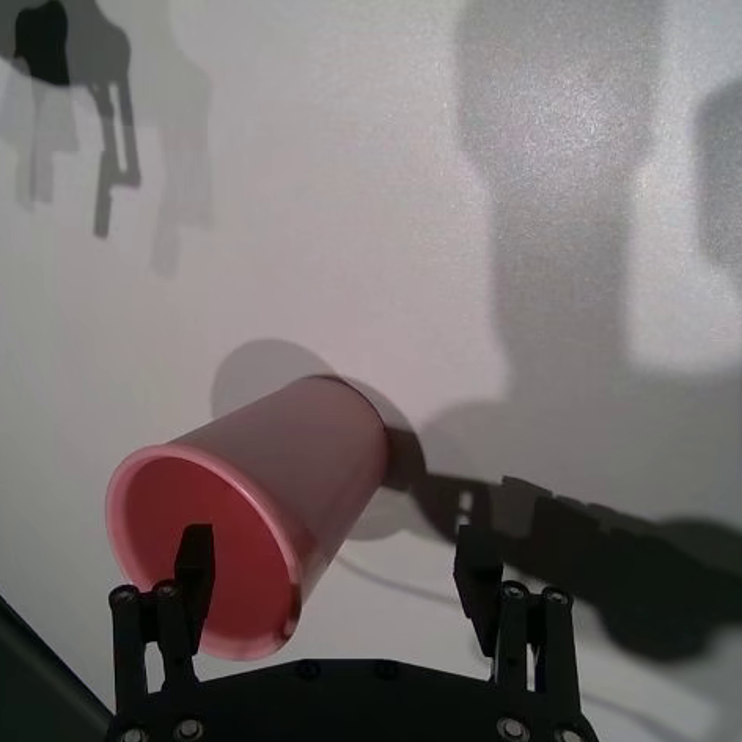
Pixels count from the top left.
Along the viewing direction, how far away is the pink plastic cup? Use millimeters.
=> about 164 millimeters
